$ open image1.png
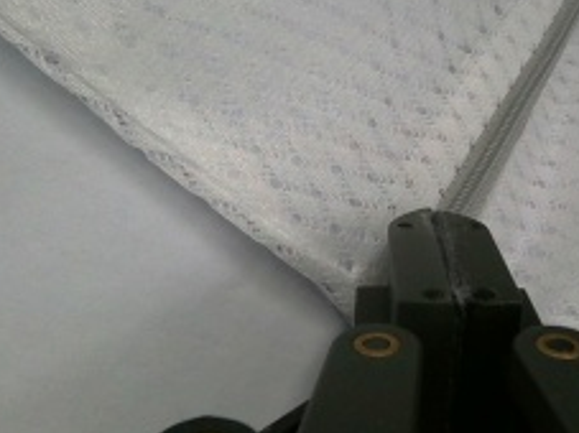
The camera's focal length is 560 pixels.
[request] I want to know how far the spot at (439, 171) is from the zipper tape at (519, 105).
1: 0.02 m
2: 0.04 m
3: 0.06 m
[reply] 2
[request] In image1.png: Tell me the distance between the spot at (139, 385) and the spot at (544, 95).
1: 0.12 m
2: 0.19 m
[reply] 1
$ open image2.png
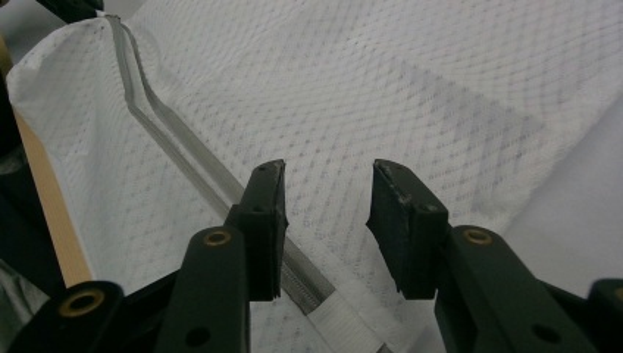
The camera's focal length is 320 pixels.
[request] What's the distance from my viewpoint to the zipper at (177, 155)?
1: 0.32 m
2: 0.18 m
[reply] 2
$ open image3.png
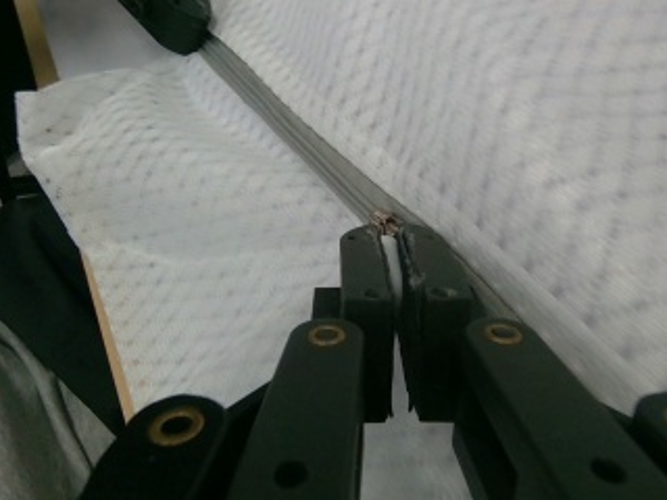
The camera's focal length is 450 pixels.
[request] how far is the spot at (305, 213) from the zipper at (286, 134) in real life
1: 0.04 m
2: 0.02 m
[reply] 1
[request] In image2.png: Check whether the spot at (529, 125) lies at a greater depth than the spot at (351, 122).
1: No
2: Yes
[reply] 1
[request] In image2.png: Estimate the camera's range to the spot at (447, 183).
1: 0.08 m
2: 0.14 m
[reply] 2
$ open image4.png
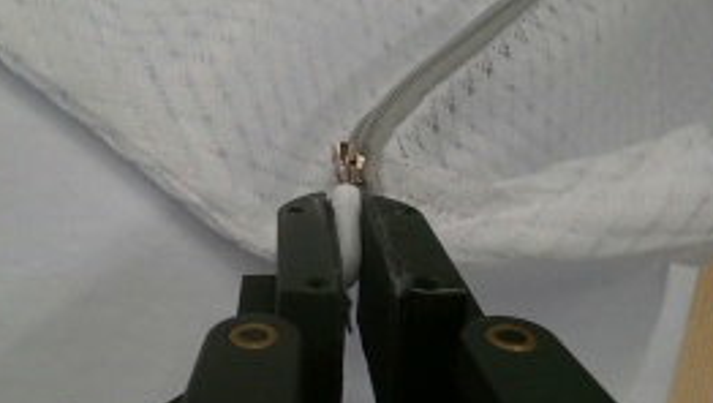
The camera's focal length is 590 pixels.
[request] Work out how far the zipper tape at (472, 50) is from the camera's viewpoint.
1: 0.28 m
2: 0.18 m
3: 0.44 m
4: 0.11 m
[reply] 2
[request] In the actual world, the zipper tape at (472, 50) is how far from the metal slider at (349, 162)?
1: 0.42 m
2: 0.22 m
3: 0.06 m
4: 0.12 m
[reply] 3
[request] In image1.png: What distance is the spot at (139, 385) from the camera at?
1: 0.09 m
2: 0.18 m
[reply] 1
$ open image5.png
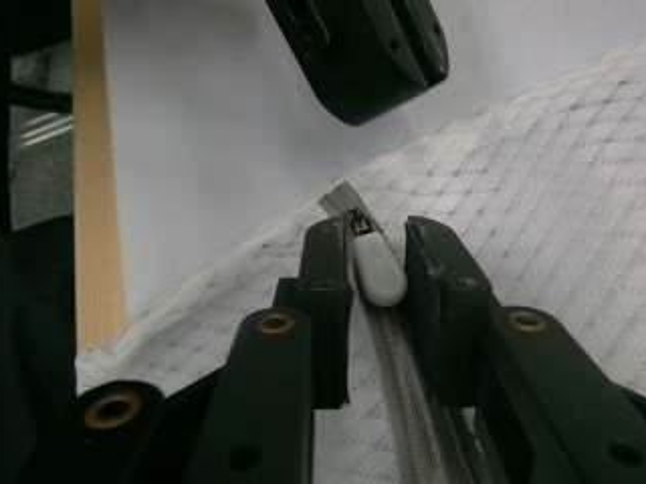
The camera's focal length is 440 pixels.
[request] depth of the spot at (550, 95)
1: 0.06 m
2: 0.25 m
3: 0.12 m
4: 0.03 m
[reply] 3
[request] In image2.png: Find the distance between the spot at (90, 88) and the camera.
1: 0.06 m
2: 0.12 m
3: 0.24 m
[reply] 3
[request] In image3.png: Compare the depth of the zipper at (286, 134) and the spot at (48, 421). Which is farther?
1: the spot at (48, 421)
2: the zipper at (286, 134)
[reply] 1
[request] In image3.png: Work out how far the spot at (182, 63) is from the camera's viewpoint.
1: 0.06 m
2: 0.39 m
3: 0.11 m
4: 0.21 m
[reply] 4
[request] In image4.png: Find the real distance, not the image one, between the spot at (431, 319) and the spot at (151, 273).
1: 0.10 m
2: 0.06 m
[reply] 2
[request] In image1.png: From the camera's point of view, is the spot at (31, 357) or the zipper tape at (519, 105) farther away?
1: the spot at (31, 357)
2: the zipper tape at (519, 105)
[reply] 2
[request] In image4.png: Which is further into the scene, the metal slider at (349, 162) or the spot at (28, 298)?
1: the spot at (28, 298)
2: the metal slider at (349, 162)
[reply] 2
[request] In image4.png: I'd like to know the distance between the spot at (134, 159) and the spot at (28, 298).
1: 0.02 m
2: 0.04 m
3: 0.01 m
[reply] 2
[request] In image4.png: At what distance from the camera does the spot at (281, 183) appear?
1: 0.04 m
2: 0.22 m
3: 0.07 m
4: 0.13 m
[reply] 4
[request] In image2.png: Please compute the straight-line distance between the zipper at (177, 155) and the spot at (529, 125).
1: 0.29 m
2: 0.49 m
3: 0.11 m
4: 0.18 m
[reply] 4
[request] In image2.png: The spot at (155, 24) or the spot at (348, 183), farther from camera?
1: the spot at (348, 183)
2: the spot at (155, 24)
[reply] 2
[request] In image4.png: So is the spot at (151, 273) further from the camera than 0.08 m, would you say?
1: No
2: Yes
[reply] 2
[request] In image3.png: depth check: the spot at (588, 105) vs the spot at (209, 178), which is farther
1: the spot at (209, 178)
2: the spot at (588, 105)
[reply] 1
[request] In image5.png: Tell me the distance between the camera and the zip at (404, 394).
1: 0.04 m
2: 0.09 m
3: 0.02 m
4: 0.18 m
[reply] 2
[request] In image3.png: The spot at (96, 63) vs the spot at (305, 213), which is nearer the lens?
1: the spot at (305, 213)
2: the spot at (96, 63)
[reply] 1
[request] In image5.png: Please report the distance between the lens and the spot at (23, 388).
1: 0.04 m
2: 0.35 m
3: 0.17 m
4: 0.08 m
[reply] 3
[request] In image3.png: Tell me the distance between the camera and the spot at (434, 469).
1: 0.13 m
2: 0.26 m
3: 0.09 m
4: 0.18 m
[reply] 3
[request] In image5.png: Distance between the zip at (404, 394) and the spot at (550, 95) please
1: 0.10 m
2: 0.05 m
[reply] 1
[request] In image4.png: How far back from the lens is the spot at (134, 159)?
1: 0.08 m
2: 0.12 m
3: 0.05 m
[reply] 2
